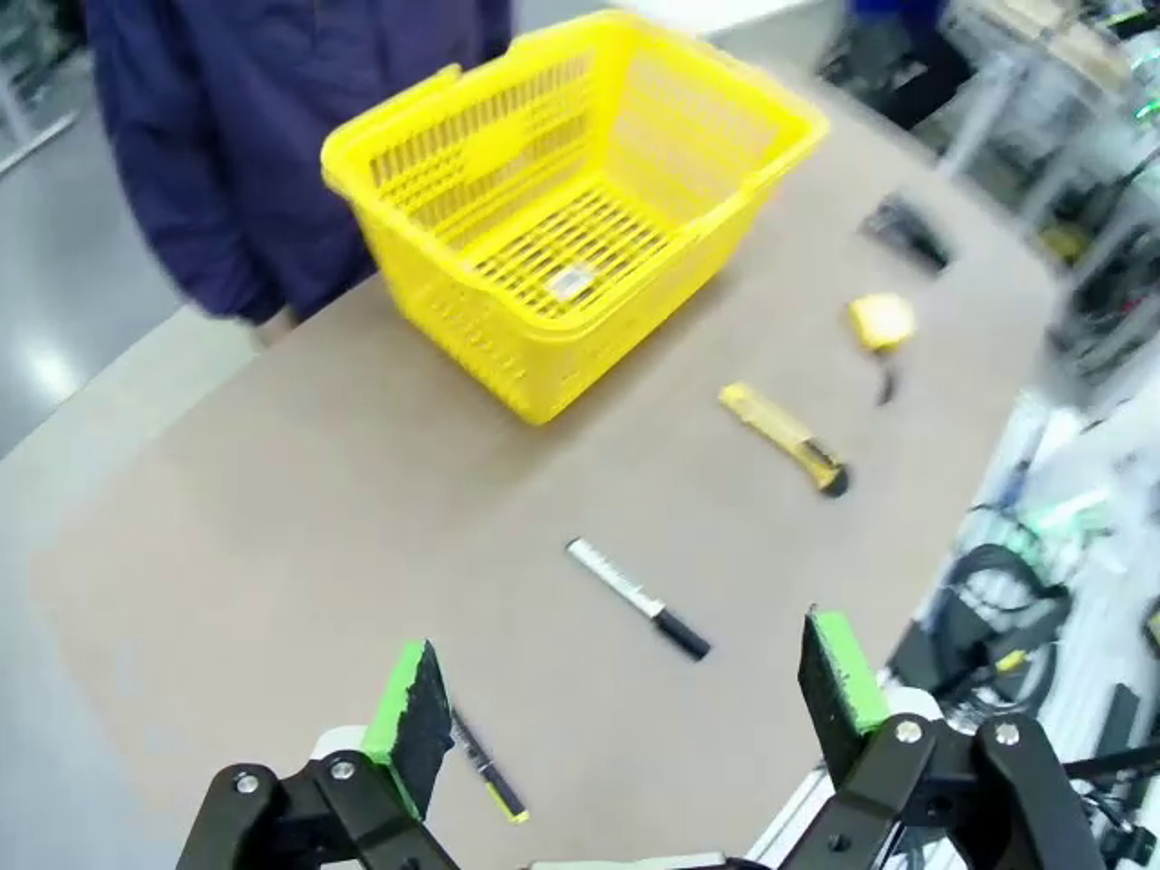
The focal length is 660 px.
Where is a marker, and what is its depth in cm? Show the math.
Location: (638, 600)
Endpoints: (571, 541), (705, 655)
Span in pixels = sqrt((705 - 571)^2 + (655 - 541)^2) = 176 px
Physical span ≈ 13.7 cm
Distance = focal length * physical span / span in pixels = 660 * 13.7 / 176 = 51.4 cm
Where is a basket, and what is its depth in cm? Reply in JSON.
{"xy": [571, 202], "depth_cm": 68.3}
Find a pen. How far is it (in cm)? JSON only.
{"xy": [495, 774], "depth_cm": 42.0}
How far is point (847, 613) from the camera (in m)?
0.51
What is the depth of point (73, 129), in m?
2.06
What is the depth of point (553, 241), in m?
0.65
